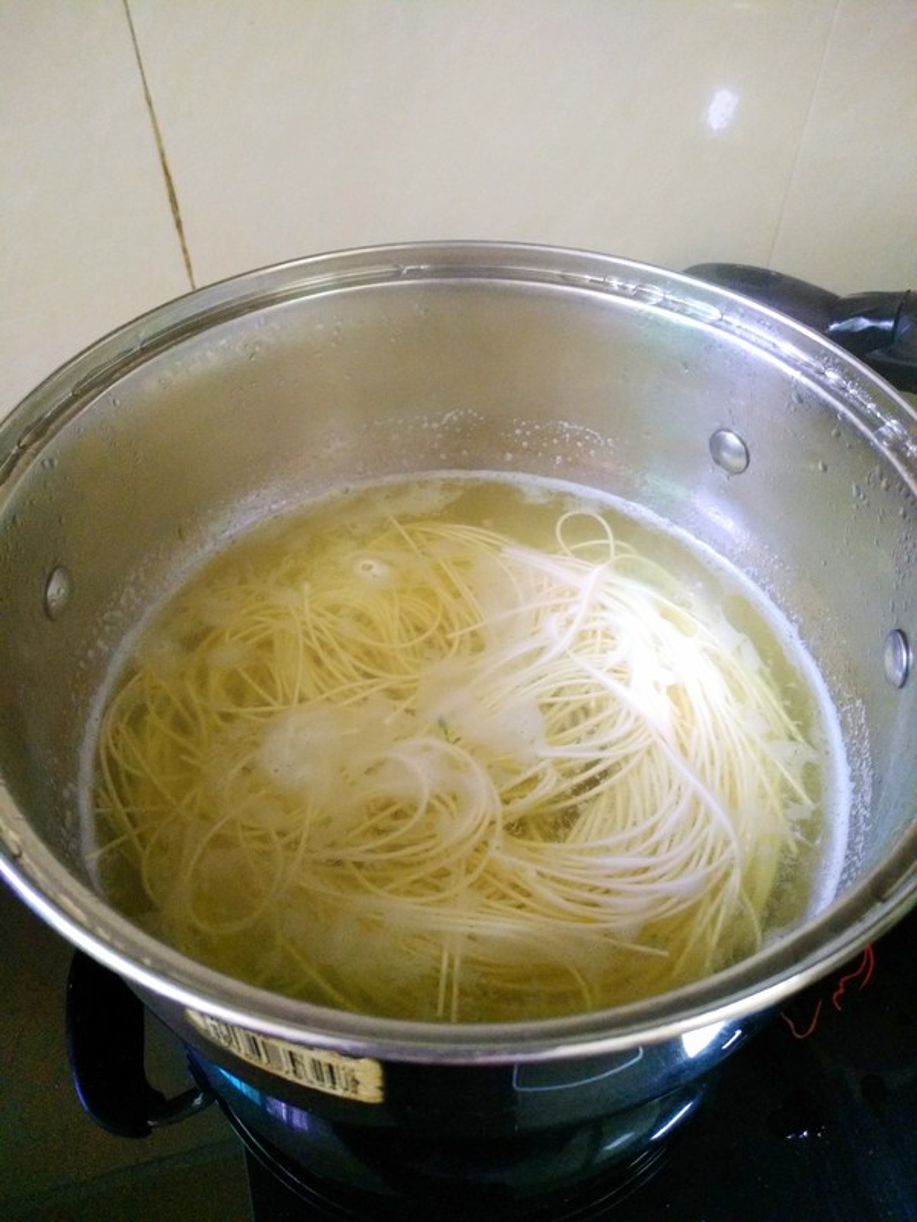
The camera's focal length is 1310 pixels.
Query: The red marking on stove near column 836, row 993 or the sticker on pot near column 297, row 1060: which one is nearer the camera? Use a full sentence.
Result: For the red marking on stove near column 836, row 993 versus the sticker on pot near column 297, row 1060, closer to the camera is the sticker on pot.
Query: How far back from the lens is the pot handle near column 116, row 1056, in centimetres? Use a full sentence.
Result: The distance from the camera to the pot handle near column 116, row 1056 is 36.8 cm.
Query: Camera distance of the spot at pixel column 654, row 807, in centimetres? Use a full sentence.
Result: Looking through the camera, the spot at pixel column 654, row 807 is about 41.3 cm away.
Query: How far would I have to move to get from the spot at pixel column 502, row 265 to the red marking on stove near column 836, row 993 in a straight line, in centimetres? Use a full sentence.
Result: Going straight from the spot at pixel column 502, row 265 to the red marking on stove near column 836, row 993 covers 25.0 cm.
Query: Can you estimate how far the sticker on pot near column 297, row 1060 is from the pot handle near column 116, row 1056, in centimetres? Use a full sentence.
Result: The pot handle near column 116, row 1056 and the sticker on pot near column 297, row 1060 sit about 11.3 cm from each other.
Query: How far does the spot at pixel column 616, row 359 sit from the spot at pixel column 654, row 807, in centimetres? Use a full sentence.
Result: A string stretched from the spot at pixel column 654, row 807 to the spot at pixel column 616, row 359 would measure 15.2 cm.
Query: At what distance from the camera does the spot at pixel column 748, row 529 appear, in centimetres? Use a full sentence.
Result: The spot at pixel column 748, row 529 appears at a camera distance of 46.8 cm.
